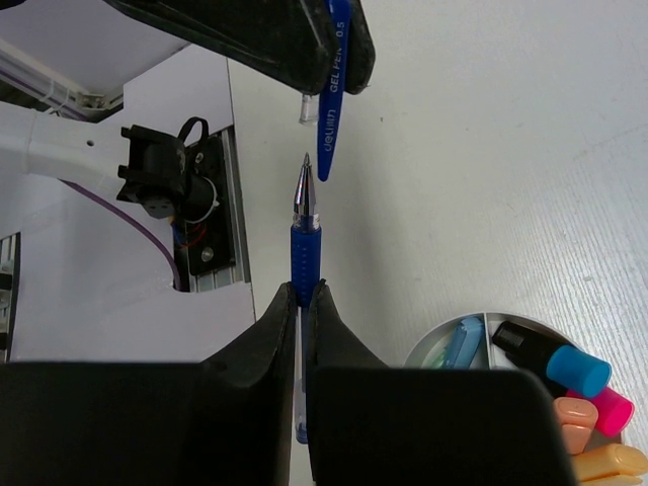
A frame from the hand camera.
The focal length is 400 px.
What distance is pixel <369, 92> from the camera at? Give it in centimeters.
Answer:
Relative to the camera, pixel <369, 92> sits at a depth of 49.4 cm.
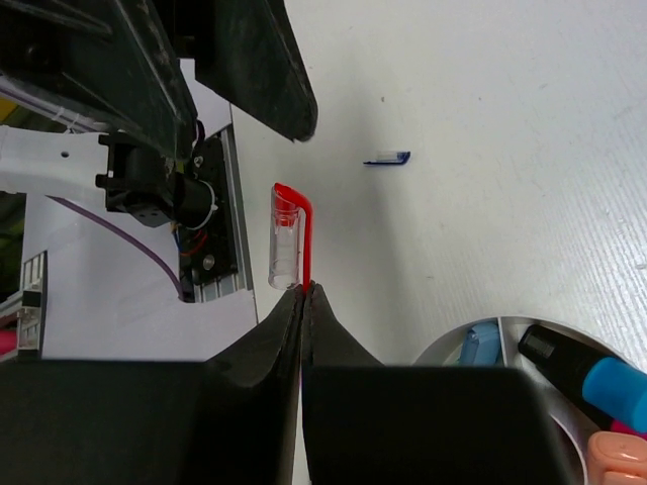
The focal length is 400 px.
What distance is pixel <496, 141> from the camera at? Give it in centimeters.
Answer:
Relative to the camera, pixel <496, 141> sits at a depth of 35.0 cm.
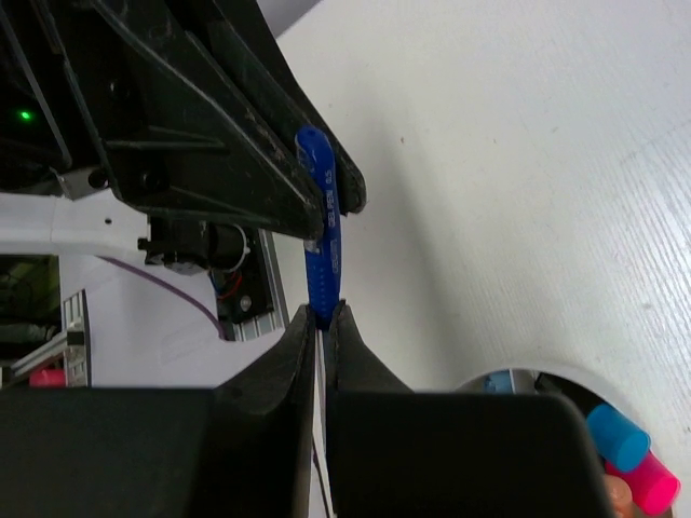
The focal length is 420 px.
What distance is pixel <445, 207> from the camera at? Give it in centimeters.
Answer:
Relative to the camera, pixel <445, 207> sits at a depth of 42.7 cm.
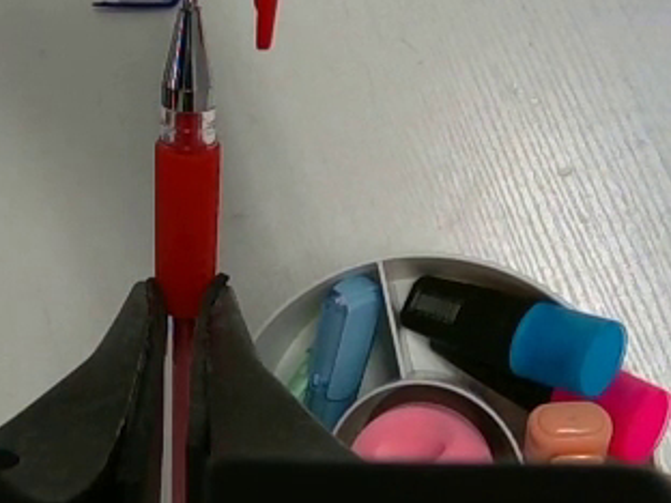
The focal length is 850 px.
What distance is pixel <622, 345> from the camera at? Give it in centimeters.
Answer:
Relative to the camera, pixel <622, 345> sits at a depth of 27.5 cm.
